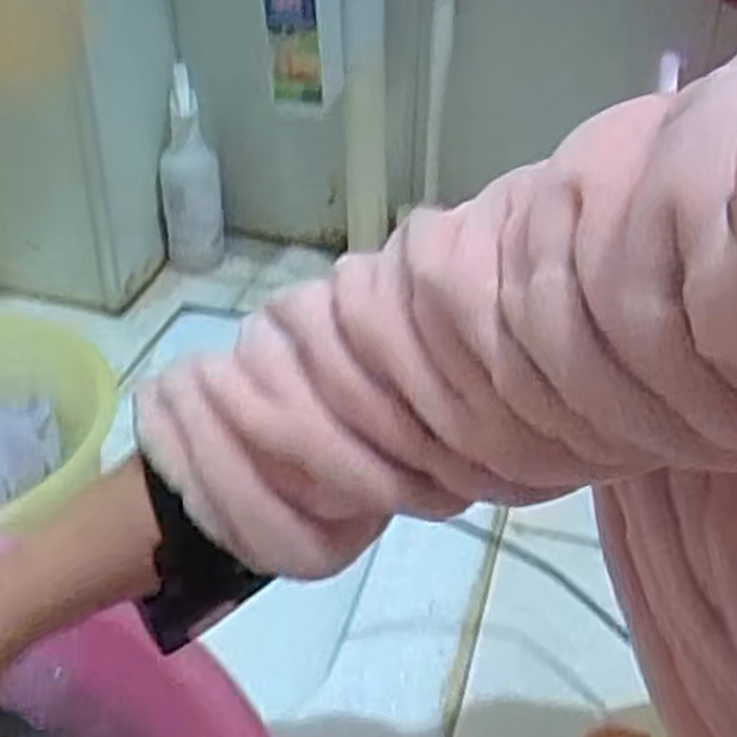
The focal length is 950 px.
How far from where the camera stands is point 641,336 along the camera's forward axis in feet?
0.88

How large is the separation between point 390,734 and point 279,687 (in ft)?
0.29

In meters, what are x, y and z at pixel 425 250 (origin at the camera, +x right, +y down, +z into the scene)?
(0.020, -0.042, 0.339)

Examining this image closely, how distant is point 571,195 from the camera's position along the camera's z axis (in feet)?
0.99

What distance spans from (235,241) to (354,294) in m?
0.87

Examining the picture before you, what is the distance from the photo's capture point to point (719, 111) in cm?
26.7

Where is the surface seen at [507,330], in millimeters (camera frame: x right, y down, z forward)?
(46, -13, 315)

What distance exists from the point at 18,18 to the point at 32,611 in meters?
0.66

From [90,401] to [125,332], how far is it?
10.4cm

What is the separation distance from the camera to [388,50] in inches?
38.45

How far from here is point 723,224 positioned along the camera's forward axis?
25.2 cm

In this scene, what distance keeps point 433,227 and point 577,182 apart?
62mm

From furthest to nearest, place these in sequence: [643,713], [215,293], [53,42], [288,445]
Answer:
1. [215,293]
2. [53,42]
3. [643,713]
4. [288,445]

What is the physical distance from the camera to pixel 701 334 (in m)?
0.25

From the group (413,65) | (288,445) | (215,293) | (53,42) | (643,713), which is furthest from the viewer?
(215,293)

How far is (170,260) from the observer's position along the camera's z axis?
116.4 cm

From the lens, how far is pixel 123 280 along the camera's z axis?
3.800ft

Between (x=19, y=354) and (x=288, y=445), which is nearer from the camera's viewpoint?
(x=288, y=445)

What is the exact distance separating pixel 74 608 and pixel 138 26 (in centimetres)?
90.7

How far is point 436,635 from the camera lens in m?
0.75

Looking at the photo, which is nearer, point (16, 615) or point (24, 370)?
point (16, 615)

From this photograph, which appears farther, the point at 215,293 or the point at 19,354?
the point at 215,293

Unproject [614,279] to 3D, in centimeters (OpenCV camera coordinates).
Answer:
(6.9, -2.5, 26.9)
